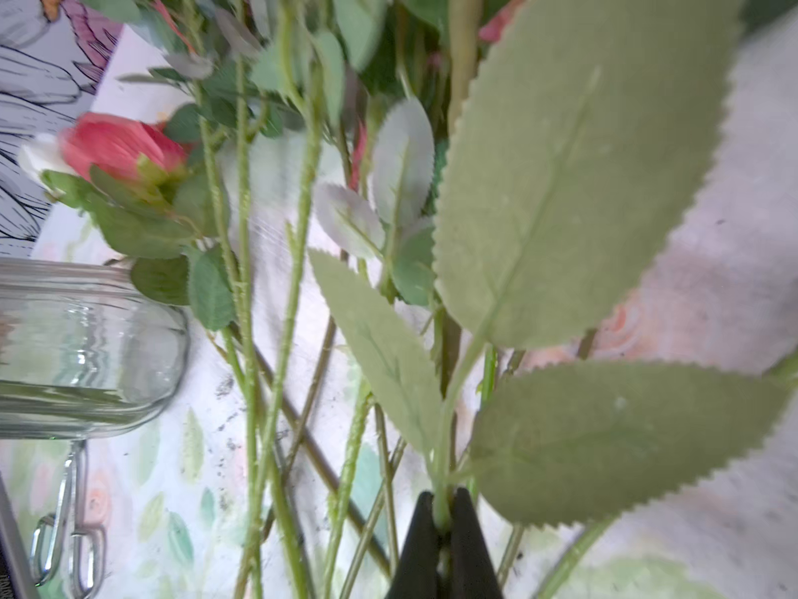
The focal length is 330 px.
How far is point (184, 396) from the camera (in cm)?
23.1
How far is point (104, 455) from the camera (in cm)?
26.3
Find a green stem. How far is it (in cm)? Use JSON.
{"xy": [358, 421], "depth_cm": 16.5}
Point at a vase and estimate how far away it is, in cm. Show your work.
Pixel: (79, 350)
Endpoints: (79, 438), (80, 265)
Apparent size = sqrt((80 - 79)**2 + (438 - 265)**2) = 173 px
Real size ~ 10.1 cm
Distance from the camera = focal length * real size / apparent size = 330 * 10.1 / 173 = 19.3 cm
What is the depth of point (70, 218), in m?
0.336
